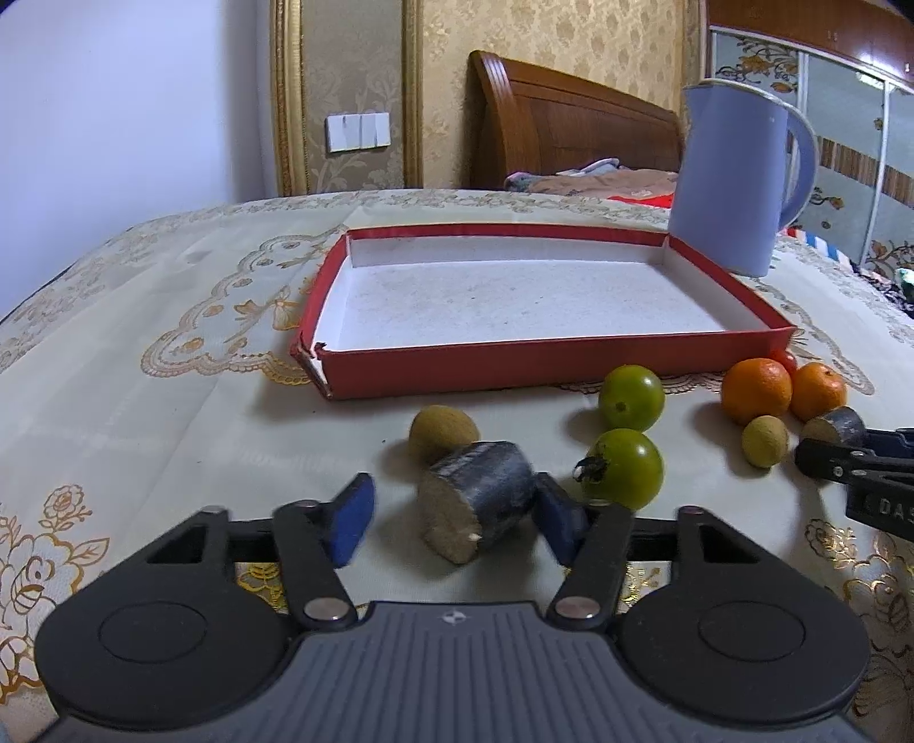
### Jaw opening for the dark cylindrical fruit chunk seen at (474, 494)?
3.1 cm

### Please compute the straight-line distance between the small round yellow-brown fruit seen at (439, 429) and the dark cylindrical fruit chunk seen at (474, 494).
4.8 cm

